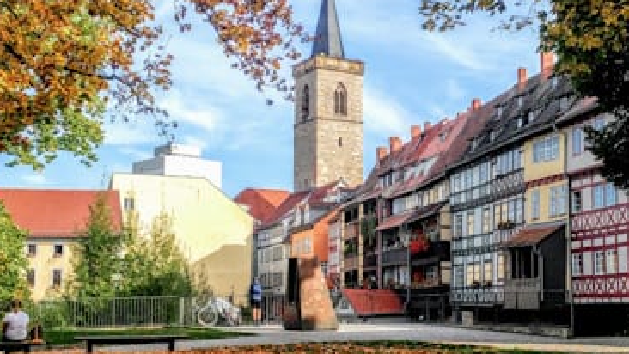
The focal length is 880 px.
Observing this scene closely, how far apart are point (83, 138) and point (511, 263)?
75.0 feet

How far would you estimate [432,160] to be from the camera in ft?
212

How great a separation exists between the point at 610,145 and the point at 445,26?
8535 millimetres

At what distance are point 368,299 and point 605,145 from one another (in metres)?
40.8

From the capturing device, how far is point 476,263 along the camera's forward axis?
53.6 m

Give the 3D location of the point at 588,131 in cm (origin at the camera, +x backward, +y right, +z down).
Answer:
(-2283, 731, -122)

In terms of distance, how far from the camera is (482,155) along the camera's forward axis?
172ft

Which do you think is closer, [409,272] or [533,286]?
[533,286]

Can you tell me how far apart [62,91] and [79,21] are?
14.1 metres

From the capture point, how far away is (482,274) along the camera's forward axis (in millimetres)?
52754

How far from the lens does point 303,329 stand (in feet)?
101

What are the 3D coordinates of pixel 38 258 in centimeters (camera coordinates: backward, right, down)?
(-7892, -2396, 715)

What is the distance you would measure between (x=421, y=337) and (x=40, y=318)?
70.1 feet

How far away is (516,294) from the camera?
42397 millimetres

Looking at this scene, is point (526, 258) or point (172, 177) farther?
point (172, 177)

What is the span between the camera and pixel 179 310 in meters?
38.7

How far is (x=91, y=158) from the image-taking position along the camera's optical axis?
3466cm

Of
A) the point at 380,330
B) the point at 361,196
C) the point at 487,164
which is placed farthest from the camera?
the point at 361,196

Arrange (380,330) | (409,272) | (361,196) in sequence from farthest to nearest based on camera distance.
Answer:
(361,196) → (409,272) → (380,330)

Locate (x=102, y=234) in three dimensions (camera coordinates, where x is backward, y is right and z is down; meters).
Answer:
(-53.89, -12.65, 3.46)

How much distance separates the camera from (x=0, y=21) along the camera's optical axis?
1683 cm

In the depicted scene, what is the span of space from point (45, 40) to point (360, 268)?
61318 millimetres

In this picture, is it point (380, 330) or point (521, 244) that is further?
point (521, 244)
